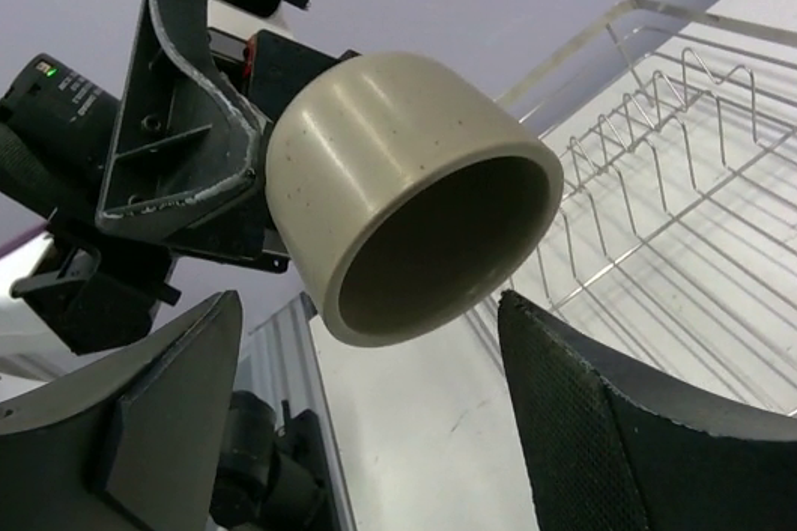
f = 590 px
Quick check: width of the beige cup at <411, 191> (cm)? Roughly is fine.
I'd estimate 7 centimeters.
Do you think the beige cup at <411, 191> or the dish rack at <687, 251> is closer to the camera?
The beige cup.
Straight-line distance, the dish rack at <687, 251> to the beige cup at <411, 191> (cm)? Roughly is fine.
I get 44 centimeters.
